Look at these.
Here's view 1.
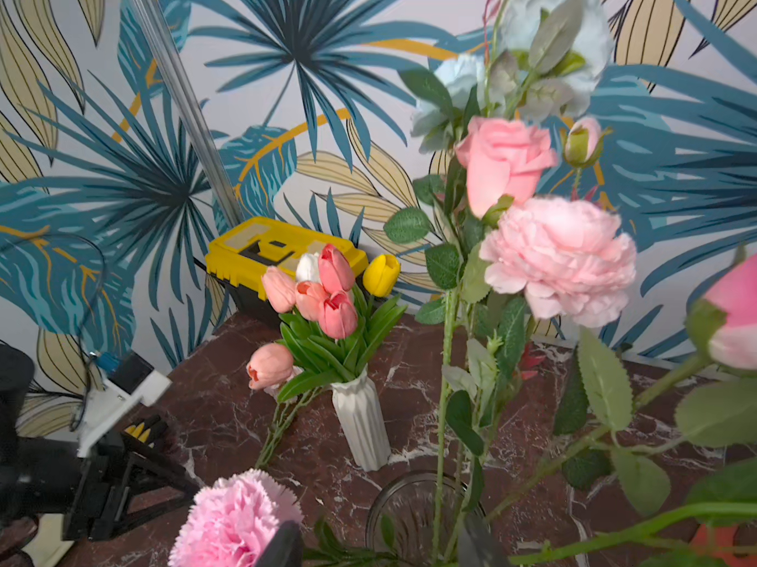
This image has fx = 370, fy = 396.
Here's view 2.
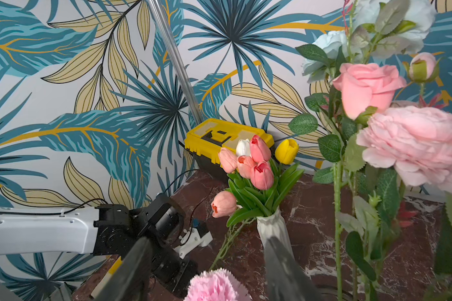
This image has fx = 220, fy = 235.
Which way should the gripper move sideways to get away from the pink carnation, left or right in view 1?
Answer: Right
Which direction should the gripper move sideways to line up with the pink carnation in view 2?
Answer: Right
